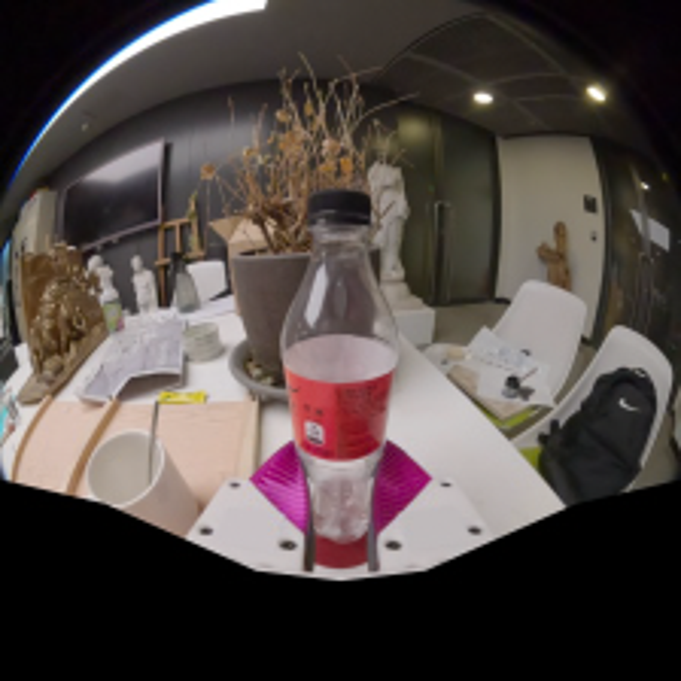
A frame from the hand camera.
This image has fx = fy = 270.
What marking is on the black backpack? It has a white swoosh logo on it.
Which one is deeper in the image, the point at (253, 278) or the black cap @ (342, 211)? I'd go with the point at (253, 278).
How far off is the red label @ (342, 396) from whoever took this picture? Somewhere near 0.094 metres.
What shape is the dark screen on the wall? Rectangular
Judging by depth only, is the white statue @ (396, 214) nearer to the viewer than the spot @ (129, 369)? Nope.
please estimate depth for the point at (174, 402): Roughly 0.342 metres from the viewpoint.
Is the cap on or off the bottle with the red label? The cap is on the bottle.
